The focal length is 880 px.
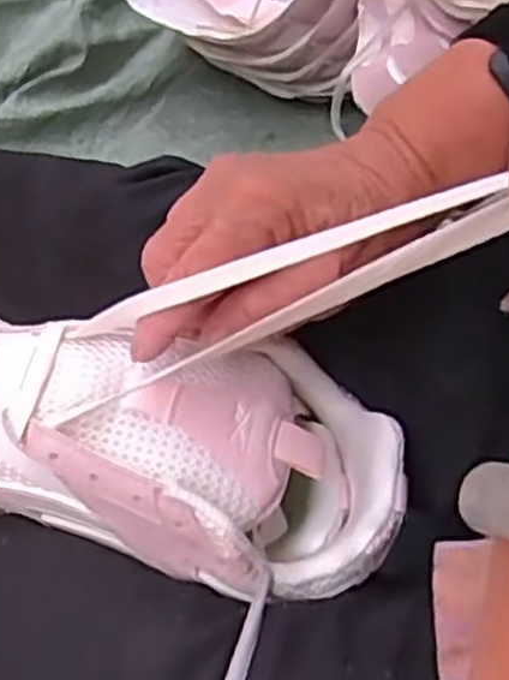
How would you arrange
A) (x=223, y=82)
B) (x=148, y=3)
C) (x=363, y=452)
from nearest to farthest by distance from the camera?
(x=363, y=452), (x=148, y=3), (x=223, y=82)

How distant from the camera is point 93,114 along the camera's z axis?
2.629 feet

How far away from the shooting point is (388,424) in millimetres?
378

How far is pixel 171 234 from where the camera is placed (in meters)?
0.33

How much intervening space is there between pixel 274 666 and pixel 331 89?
59.6cm

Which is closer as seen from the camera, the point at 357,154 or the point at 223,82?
the point at 357,154

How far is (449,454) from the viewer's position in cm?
40.5

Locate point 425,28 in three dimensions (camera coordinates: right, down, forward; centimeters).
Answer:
(13.3, -24.5, 68.5)

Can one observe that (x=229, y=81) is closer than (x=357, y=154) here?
No

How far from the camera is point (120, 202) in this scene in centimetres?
40.9

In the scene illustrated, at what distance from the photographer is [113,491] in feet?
1.08

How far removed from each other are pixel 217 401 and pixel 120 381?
0.04 m

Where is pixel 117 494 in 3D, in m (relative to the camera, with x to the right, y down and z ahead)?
(-0.052, 0.057, 0.331)

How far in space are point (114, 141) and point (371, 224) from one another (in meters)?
0.61

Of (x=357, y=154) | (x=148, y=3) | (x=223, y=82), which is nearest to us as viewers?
(x=357, y=154)

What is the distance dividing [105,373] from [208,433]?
0.05m

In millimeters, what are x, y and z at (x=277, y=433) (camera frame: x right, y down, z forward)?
(8, 36, 357)

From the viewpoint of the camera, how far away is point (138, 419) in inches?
13.63

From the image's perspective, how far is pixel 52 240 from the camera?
0.43 metres

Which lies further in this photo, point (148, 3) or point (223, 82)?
point (223, 82)

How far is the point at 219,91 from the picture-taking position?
0.83 m

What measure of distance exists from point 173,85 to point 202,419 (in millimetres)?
559

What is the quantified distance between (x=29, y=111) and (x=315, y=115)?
271mm
